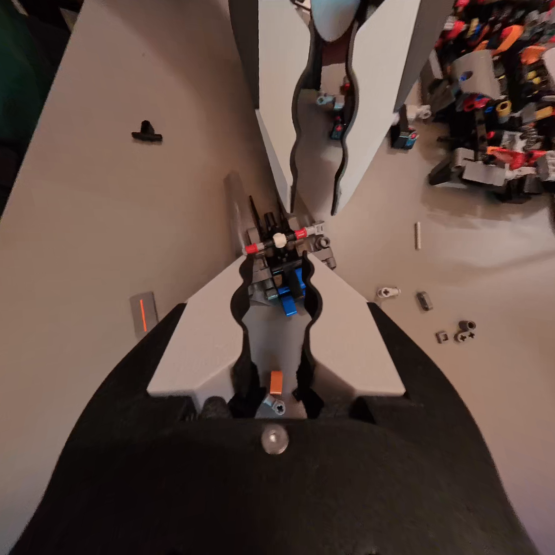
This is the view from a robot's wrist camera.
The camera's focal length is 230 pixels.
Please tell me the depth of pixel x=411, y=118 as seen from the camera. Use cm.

In camera coordinates, pixel x=411, y=118 has a depth of 20.9 centimeters.

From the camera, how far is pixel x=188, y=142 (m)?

The depth of pixel x=188, y=142 is 0.203 meters.

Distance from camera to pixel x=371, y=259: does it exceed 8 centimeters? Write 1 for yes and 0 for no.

1

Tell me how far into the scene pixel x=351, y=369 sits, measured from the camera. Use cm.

The range from the camera to pixel x=351, y=369 is 6.8 centimeters.

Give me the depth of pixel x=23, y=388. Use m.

Pixel x=23, y=388 sits 0.160 meters from the camera.

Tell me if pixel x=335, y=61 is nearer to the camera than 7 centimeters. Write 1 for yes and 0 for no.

0

